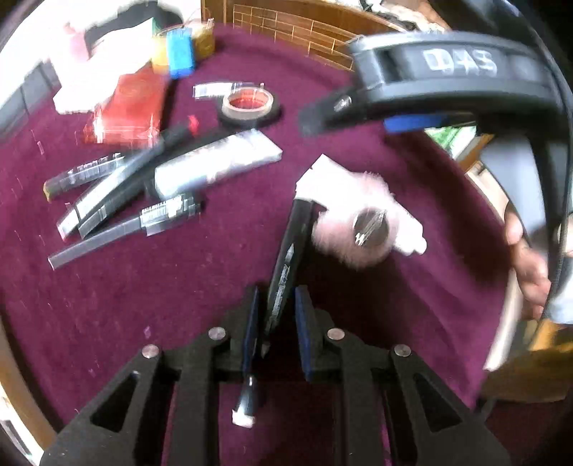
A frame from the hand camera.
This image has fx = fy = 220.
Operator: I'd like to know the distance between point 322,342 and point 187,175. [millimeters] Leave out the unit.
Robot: 125
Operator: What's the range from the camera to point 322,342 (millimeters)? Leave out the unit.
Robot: 75
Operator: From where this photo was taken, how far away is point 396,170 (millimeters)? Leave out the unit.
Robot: 179
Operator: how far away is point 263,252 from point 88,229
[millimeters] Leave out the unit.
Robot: 131
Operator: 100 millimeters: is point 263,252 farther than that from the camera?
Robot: Yes
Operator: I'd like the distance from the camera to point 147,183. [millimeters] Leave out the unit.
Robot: 131
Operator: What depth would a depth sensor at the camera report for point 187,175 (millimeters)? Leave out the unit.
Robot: 133
